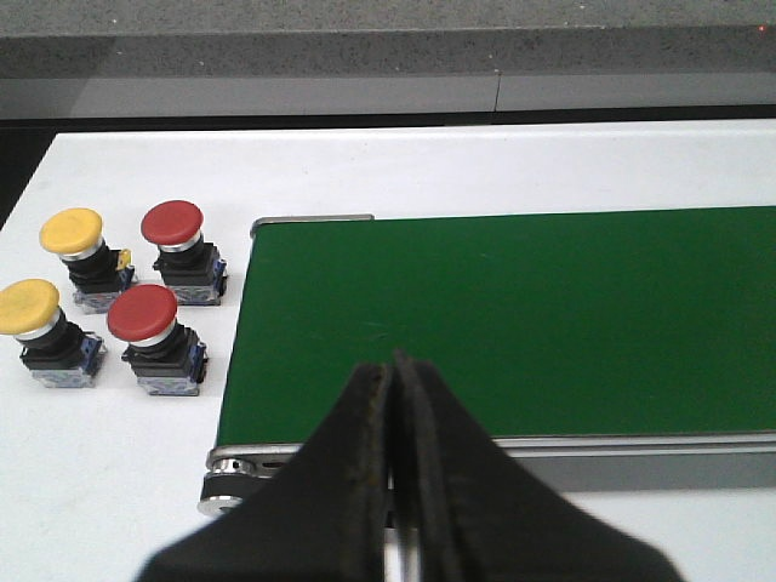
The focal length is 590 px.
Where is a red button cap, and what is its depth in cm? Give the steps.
Position in the image: (171, 223)
Endpoints: (142, 223), (201, 223)
Apparent size = 201 − 142 = 59 px
Real size ≈ 3.7 cm
Depth = focal length × real size / apparent size = 590 × 3.7 / 59 = 37.0 cm
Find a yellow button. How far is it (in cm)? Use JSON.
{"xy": [30, 300], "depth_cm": 33.9}
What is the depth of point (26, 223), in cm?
48.8
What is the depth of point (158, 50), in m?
0.498
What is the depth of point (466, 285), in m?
0.347
